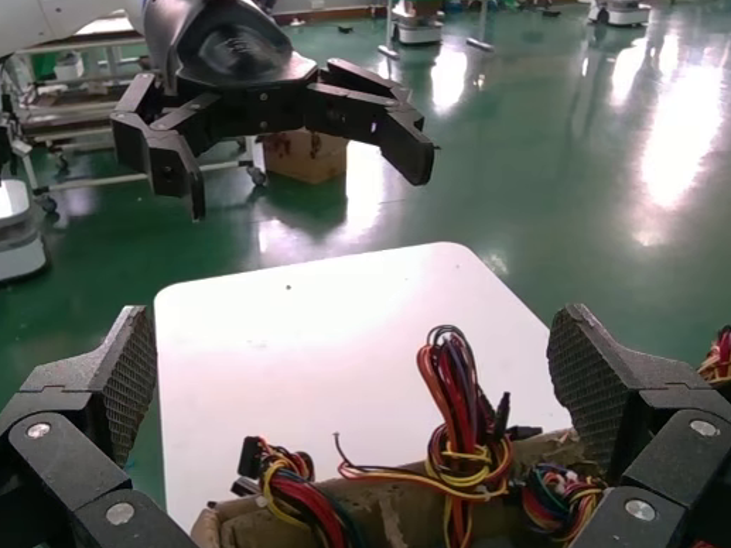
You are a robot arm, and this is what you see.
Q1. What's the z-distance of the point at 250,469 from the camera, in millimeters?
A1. 347 millimeters

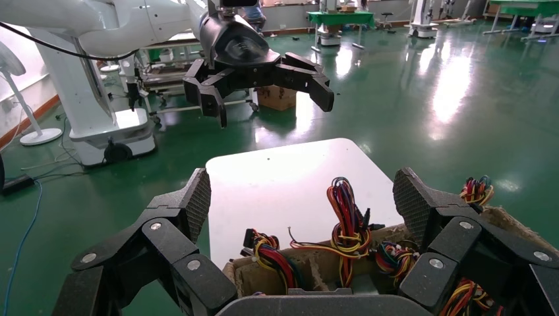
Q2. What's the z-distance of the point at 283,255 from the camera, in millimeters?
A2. 347 millimeters

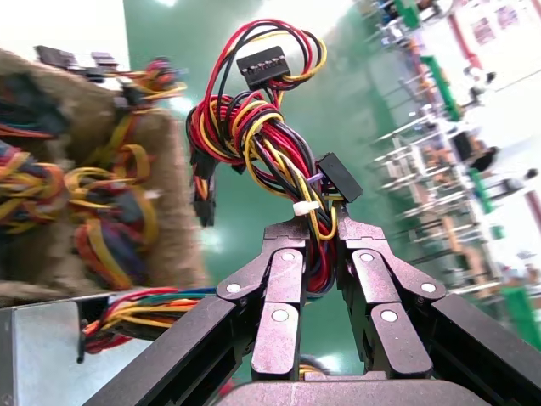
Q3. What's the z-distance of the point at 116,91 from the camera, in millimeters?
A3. 327 millimeters

